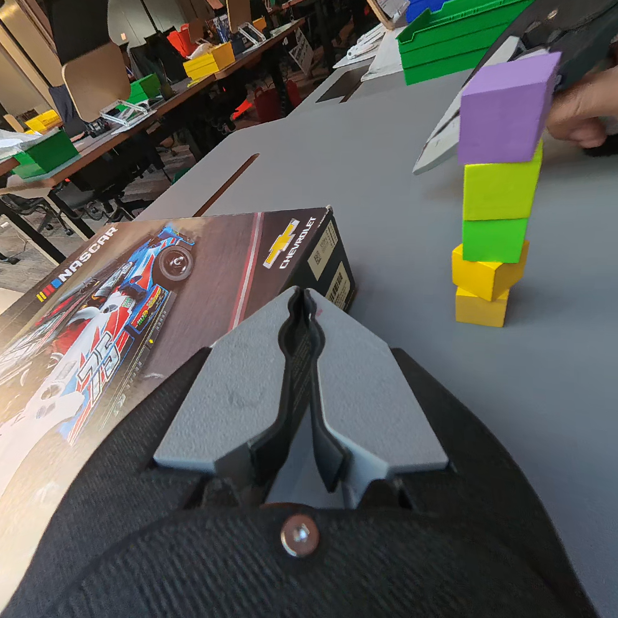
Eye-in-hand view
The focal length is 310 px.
From where the camera stands, is the spot at x=35, y=390 or the spot at x=328, y=20 closer?
The spot at x=35, y=390 is closest.

distance from camera to the spot at x=99, y=13 (metres)?
The spot at x=99, y=13 sits about 1.293 metres away.

Who's closer to the camera, the spot at x=278, y=170 or the spot at x=267, y=449?
The spot at x=267, y=449 sits closer.

Any idea how far the spot at x=267, y=449 is from the spot at x=306, y=295 (metres)?
They're about 0.068 metres apart.

